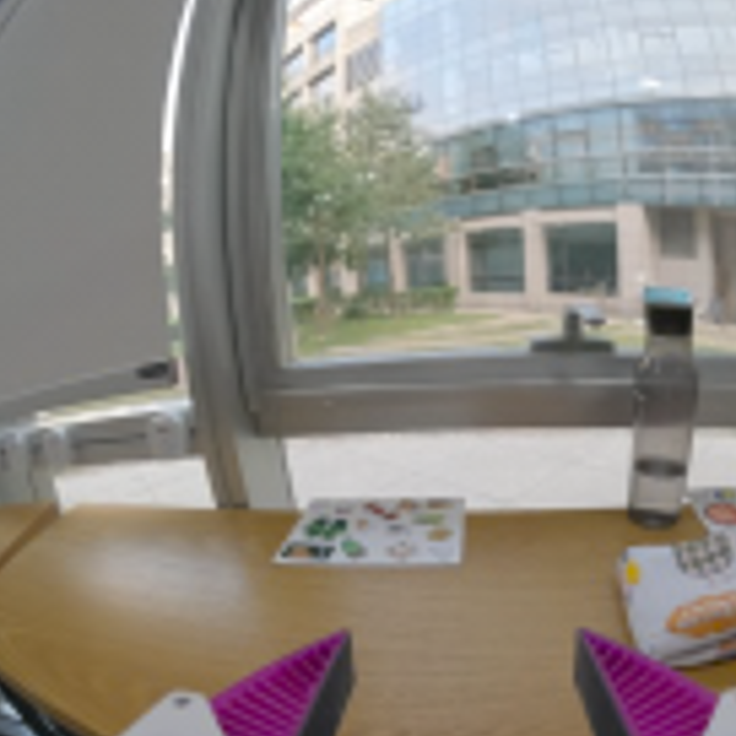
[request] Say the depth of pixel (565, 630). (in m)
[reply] The camera is 0.367 m from pixel (565, 630).
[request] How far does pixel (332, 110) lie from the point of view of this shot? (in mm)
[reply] The depth is 723 mm.
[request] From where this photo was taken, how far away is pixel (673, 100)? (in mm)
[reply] 566 mm from the camera.
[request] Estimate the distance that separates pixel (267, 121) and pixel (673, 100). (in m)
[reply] Looks like 0.661 m.
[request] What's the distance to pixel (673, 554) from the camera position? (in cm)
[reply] I'd say 37.4 cm.
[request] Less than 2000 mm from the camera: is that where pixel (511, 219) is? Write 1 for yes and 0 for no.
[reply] 1
